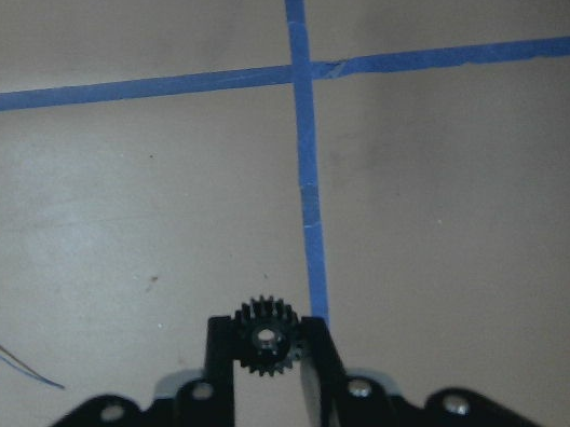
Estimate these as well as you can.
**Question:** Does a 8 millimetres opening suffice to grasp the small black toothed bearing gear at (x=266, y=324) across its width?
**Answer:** Nope.

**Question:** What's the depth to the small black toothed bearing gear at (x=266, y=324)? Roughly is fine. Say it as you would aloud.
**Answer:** One hundred forty-nine millimetres.

